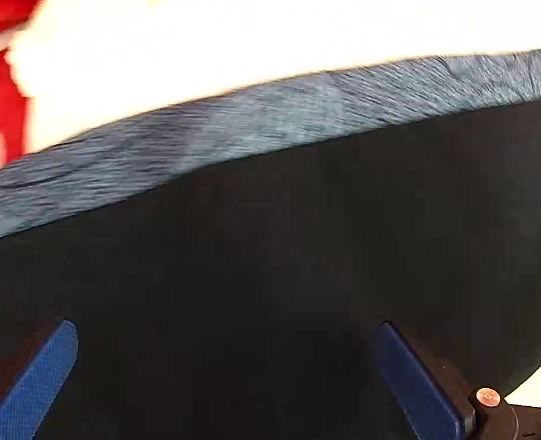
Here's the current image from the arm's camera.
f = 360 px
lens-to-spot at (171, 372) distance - 12 centimetres
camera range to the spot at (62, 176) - 13 centimetres
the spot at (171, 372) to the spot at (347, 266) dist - 8 centimetres
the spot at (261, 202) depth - 14 centimetres
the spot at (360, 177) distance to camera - 14 centimetres
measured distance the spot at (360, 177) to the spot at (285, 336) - 7 centimetres
